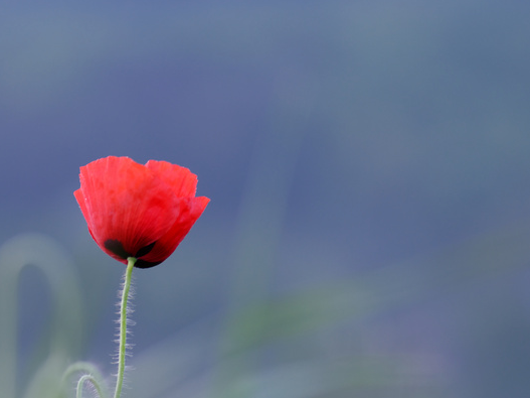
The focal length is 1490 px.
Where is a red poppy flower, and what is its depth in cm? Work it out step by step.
Position in the image: (138, 207)
Opposite edges: (75, 192), (195, 220)
Span in pixels = sqrt((195 - 75)**2 + (220 - 192)**2) = 123 px
Actual span ~ 4.5 cm
Depth = focal length * actual span / span in pixels = 1490 * 4.5 / 123 = 54.5 cm
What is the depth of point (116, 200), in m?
0.550
